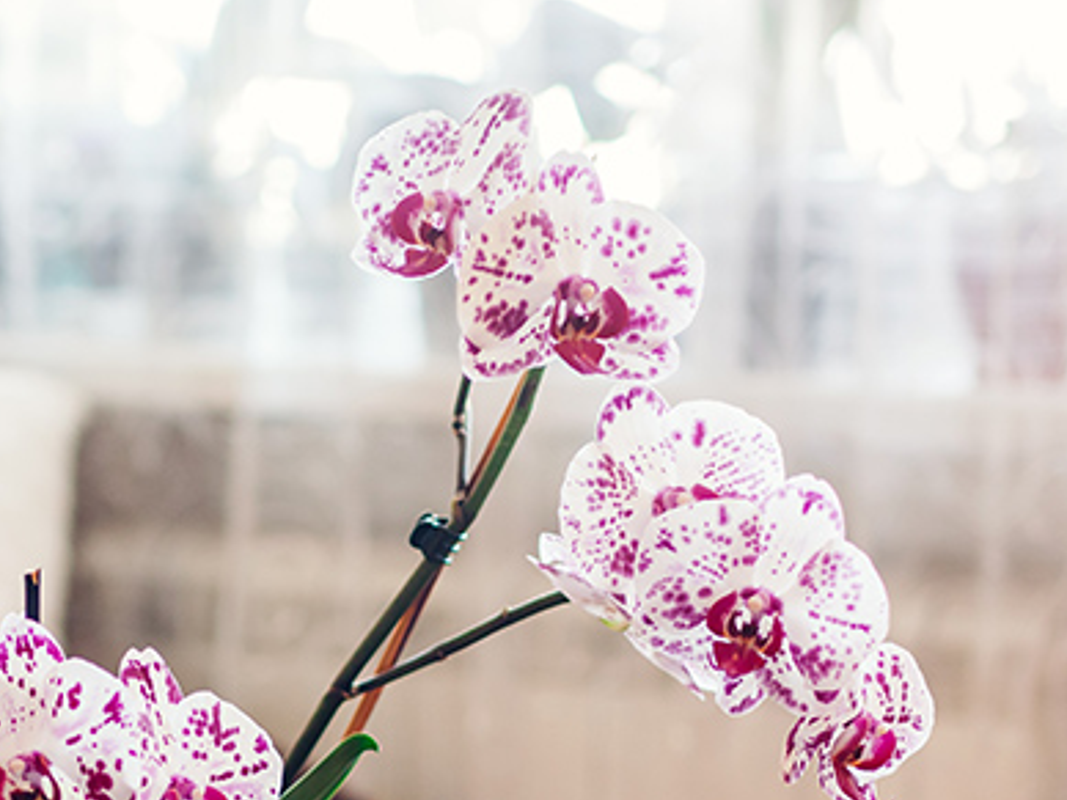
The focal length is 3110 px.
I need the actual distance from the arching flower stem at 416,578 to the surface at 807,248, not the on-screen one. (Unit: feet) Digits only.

2.7

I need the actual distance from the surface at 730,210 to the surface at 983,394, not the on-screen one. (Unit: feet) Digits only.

0.6

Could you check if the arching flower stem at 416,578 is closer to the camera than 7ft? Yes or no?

Yes.

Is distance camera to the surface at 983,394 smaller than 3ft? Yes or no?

No.

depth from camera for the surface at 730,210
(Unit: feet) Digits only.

6.0

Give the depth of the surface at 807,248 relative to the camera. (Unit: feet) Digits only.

5.9

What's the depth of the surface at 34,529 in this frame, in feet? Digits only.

6.8

